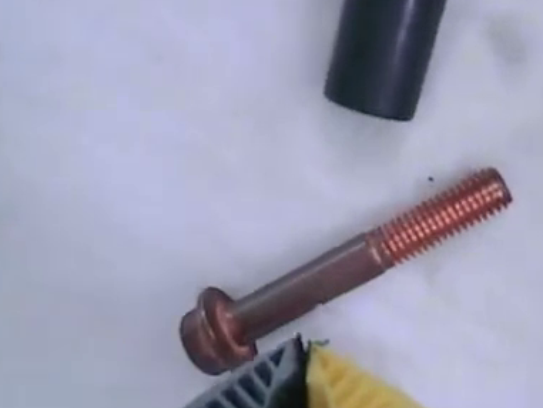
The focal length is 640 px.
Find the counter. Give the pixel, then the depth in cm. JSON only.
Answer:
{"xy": [61, 76], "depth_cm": 13.8}

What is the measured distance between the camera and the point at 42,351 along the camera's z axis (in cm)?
15.8

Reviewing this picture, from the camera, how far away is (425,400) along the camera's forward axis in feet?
0.474

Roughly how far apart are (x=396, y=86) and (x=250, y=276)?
5.5 centimetres

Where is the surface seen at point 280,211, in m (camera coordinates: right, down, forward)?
(0.002, 0.002, 0.138)

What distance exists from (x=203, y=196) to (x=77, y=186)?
2.7cm

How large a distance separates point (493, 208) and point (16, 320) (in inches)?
4.38

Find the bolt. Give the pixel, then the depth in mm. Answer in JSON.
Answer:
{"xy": [345, 263], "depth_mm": 135}

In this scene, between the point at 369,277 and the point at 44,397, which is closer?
the point at 369,277

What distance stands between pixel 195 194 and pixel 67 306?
0.136 feet

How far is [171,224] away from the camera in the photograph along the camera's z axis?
0.143m

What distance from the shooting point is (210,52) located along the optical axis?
13.2cm

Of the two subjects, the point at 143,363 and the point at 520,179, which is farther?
the point at 143,363

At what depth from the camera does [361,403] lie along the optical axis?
0.353 ft

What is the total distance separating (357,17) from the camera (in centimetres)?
11.0

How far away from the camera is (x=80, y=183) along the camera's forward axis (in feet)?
0.473

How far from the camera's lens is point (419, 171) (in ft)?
0.430

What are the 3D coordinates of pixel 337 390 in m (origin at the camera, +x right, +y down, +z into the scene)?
(0.012, 0.033, 0.112)
